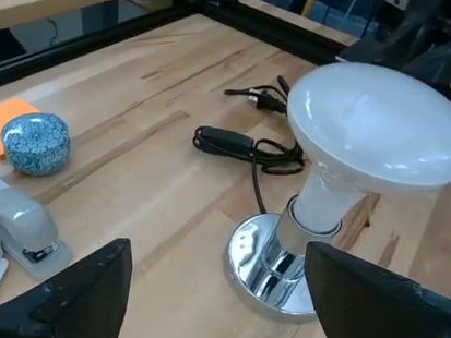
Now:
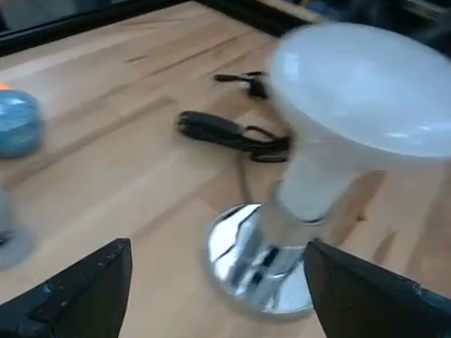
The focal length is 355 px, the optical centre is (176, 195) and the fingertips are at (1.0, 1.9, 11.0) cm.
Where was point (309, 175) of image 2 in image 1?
[320, 192]
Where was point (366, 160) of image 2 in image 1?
[372, 185]
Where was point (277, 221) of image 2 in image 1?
[292, 232]
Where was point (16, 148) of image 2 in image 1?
[49, 168]
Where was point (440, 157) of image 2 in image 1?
[436, 184]
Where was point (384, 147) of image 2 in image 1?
[388, 178]
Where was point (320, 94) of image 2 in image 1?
[331, 130]
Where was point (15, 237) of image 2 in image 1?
[55, 250]
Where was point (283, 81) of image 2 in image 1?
[299, 117]
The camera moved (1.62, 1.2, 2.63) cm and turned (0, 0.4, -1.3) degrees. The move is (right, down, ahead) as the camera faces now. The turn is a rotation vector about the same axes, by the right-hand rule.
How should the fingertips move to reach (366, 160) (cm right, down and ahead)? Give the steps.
Same point in image 1: (372, 185)
Lens distortion: small
Corrected for the turn = (372, 185) rotated by (0, -0.4, 1.3) degrees = (369, 189)
Parallax in y = 189 − 160 = 29 px
Pixels from centre = 189 − 195 = -6 px
Depth = (focal length × move down − pixels from centre × move ahead) ÷ parallax = (355 × 1.2 − (-6) × 2.63) ÷ 29 = (426 − (-15.78)) ÷ 29 = 441.78 ÷ 29 = 15.2 cm
Right of the camera = (x − centre x) × depth ÷ focal length = (366 − 176) × 15.2 ÷ 355 = 8.1 cm
Down from the camera = (y − centre y) × depth ÷ focal length = (160 − 195) × 15.2 ÷ 355 = -1.5 cm
Offset = (right, down, depth) − fingertips = (8.1, -1.5, 15.2) − (1.0, 1.9, 11.0) = (7.1, -3.4, 4.2) cm
Is that point where the fingertips would close? no
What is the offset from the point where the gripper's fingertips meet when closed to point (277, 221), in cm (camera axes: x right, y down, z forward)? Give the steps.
Same point in image 1: (292, 232)
Lens distortion: small
Corrected for the turn = (292, 232) rotated by (0, -0.4, 1.3) degrees = (288, 235)
Parallax in y = 235 − 221 = 14 px
Pixels from centre = 235 − 195 = 40 px
Depth = (focal length × move down − pixels from centre × move ahead) ÷ parallax = (355 × 1.2 − 40 × 2.63) ÷ 14 = (426 − 105.2) ÷ 14 = 320.8 ÷ 14 = 22.9 cm
Right of the camera = (x − centre x) × depth ÷ focal length = (277 − 176) × 22.9 ÷ 355 = 6.5 cm
Down from the camera = (y − centre y) × depth ÷ focal length = (221 − 195) × 22.9 ÷ 355 = 1.7 cm
Offset = (right, down, depth) − fingertips = (6.5, 1.7, 22.9) − (1.0, 1.9, 11.0) = (5.5, -0.2, 11.9) cm
Is that point where the fingertips would close? no
